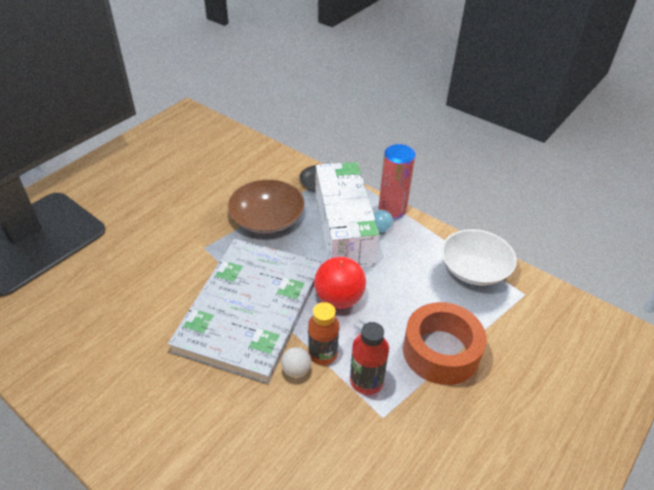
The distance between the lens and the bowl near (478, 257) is 102.3 centimeters.
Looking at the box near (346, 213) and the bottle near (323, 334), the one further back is the box.
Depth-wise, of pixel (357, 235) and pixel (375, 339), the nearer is pixel (375, 339).
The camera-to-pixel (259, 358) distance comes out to 84.5 centimeters.
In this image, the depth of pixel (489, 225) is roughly 201.6 centimeters.
